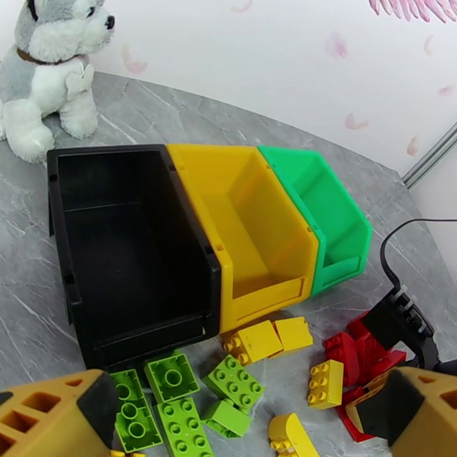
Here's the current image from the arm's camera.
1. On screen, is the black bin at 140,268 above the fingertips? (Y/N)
Y.
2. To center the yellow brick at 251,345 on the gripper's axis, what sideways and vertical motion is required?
0.1 cm to the left, 12.7 cm down.
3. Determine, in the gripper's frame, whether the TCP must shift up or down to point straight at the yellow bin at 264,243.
Down.
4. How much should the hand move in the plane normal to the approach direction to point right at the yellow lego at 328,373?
7.8 cm to the right, 17.6 cm down.
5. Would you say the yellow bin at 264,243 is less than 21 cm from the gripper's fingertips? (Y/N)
N.
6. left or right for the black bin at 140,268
Left.
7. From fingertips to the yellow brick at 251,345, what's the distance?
18.7 cm.
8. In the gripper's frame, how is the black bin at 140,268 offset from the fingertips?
10.8 cm to the left, 7.9 cm down, 18.7 cm forward.
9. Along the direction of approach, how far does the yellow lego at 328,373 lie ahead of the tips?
13.7 cm.
